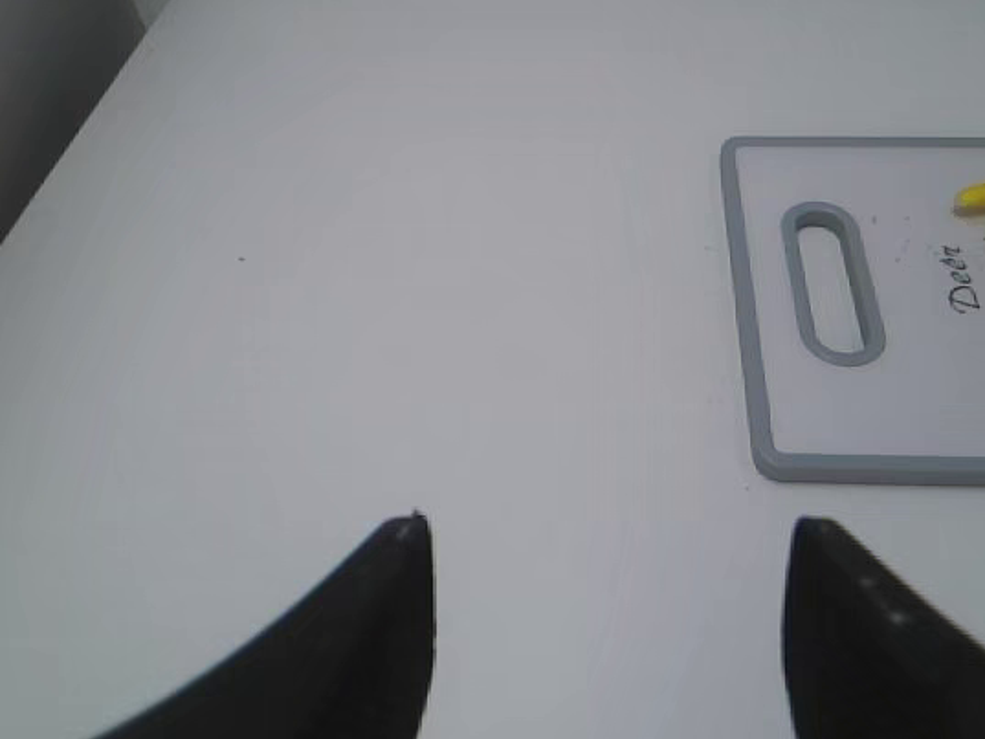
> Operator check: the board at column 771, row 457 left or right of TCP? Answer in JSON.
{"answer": "right"}
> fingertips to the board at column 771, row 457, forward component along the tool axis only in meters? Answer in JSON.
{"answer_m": 0.243}
